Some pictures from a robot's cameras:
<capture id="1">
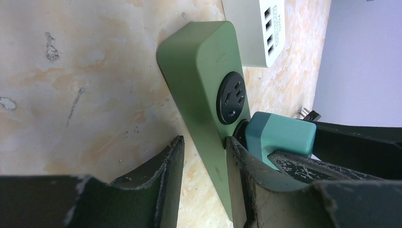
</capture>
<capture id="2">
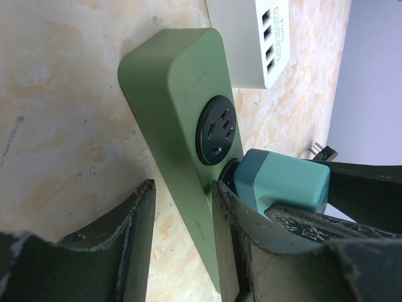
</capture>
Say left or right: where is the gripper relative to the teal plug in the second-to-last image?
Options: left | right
left
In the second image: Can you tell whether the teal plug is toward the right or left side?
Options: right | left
right
